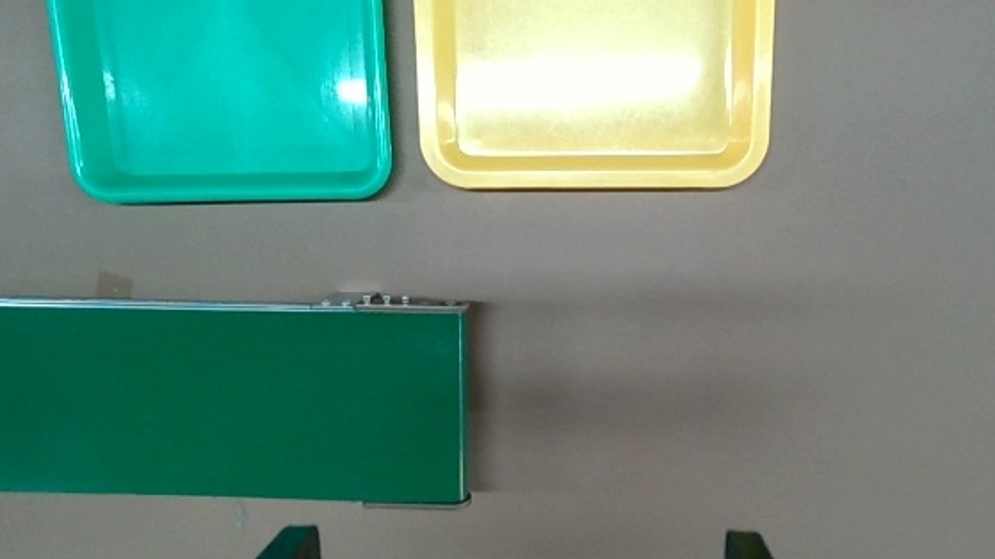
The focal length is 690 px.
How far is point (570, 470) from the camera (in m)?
0.592
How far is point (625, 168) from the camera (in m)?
0.533
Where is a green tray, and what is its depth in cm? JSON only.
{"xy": [216, 13], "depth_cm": 53.2}
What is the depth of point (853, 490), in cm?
59.0
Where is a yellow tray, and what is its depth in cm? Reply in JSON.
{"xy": [595, 0], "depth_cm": 52.4}
